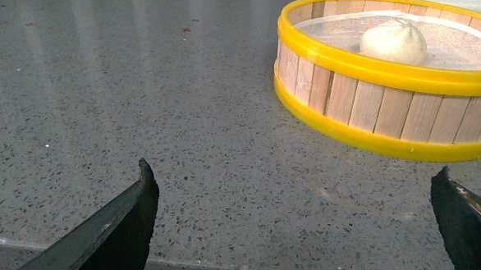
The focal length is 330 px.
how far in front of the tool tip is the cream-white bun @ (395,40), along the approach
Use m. The cream-white bun @ (395,40): 0.198 meters.
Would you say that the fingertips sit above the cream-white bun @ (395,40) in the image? No.
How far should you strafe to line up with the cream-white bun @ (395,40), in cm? Around 10.6 centimeters to the right.
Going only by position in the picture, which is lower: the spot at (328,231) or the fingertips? The spot at (328,231) is lower in the picture.
